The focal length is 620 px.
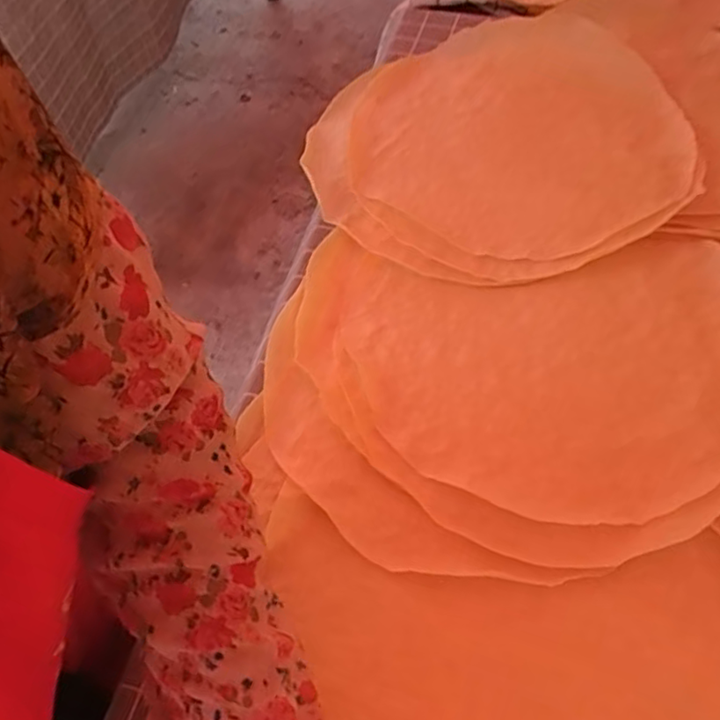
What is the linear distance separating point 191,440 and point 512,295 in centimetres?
36.9

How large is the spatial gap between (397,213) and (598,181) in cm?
20.5

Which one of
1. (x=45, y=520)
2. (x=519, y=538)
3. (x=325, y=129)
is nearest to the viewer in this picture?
(x=45, y=520)

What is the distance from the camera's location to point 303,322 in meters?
0.568

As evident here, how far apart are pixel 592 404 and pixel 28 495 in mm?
430

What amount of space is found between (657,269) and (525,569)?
12.18 inches

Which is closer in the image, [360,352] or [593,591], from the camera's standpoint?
[593,591]

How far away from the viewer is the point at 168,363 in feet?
0.921

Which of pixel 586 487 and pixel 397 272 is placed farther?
pixel 397 272

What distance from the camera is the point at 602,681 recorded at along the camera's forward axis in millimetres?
403

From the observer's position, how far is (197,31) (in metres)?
2.293

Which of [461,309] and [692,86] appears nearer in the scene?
[461,309]

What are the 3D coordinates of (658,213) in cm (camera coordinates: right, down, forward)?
(28.1, -13.7, 61.4)

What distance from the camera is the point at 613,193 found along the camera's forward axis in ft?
2.120

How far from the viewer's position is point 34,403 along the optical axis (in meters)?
0.222

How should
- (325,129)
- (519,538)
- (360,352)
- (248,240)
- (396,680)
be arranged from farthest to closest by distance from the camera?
(248,240) > (325,129) > (360,352) > (519,538) > (396,680)

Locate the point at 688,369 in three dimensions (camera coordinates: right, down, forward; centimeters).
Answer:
(27.2, 0.9, 53.2)

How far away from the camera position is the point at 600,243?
0.600 m

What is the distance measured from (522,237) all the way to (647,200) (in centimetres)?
13.7

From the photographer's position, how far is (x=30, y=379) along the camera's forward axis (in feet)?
0.699

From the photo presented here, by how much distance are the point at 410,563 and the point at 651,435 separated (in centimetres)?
21.9

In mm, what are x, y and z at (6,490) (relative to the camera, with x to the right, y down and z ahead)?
(-122, 45, 203)

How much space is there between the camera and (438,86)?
76.6 cm
